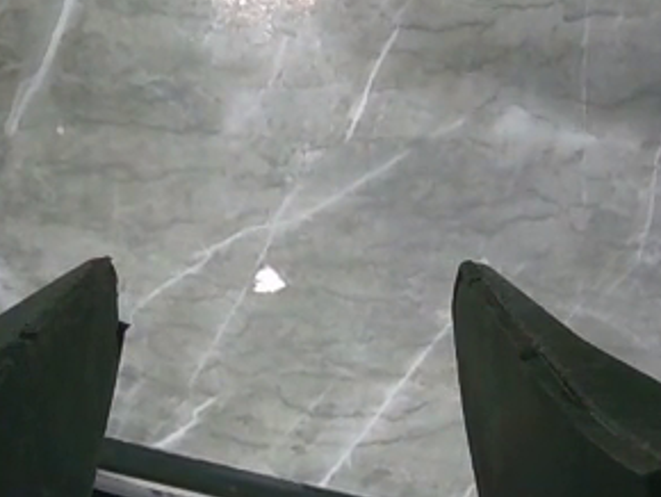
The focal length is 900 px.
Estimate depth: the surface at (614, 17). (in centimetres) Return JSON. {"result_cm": 19.3}
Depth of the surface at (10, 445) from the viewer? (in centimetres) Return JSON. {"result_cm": 9.8}
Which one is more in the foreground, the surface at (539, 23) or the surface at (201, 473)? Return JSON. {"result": "surface at (539, 23)"}
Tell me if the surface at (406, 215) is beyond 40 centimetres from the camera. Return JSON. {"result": false}
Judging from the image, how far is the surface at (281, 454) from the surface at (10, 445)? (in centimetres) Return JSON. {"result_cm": 18.8}
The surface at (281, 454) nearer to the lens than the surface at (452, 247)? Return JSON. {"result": false}
